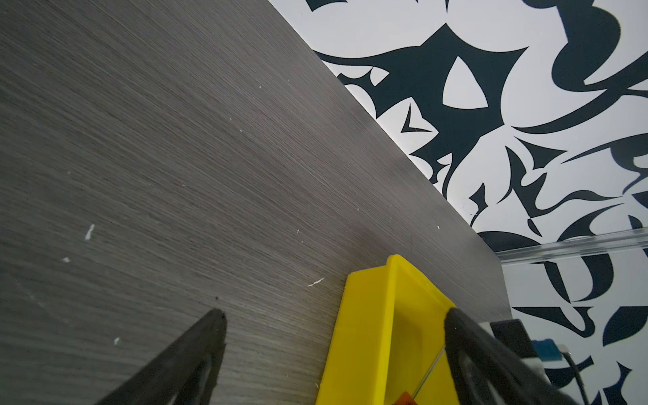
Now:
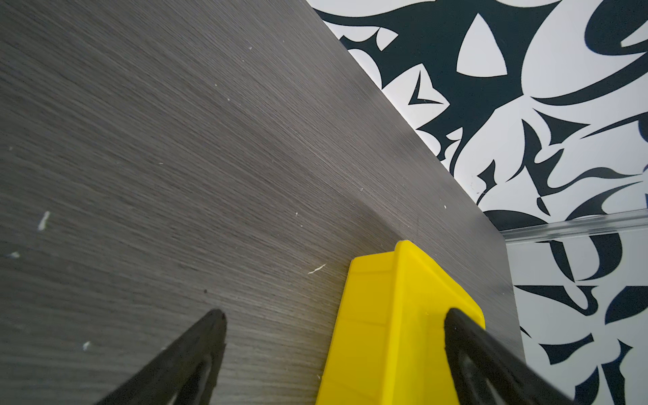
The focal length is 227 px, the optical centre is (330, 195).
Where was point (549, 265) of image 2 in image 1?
[544, 286]
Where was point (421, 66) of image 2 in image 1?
[411, 99]
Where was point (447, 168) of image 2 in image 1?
[440, 190]
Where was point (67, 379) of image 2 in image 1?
[100, 369]
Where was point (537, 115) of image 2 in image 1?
[519, 143]
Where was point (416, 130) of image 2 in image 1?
[409, 155]
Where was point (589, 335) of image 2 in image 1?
[589, 358]
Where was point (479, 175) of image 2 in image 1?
[470, 197]
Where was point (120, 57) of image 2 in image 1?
[155, 98]
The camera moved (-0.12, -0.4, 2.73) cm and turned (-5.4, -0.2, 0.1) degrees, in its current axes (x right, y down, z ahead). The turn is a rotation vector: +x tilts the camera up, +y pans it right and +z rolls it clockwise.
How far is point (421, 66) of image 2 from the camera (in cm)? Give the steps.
Match in image 1: (411, 99)
Lens distortion: small, but non-square pixels can throw off triangulation
Depth ≈ 41.9 cm
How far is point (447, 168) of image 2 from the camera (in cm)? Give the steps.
Match in image 1: (440, 190)
Lens distortion: small
With the camera's turn undone = (440, 190) rotated by (5.4, 0.2, -0.1) degrees = (442, 168)
Disparity in x = 442 − 447 = -5 px, too small to triangulate
Depth ≈ 58.8 cm
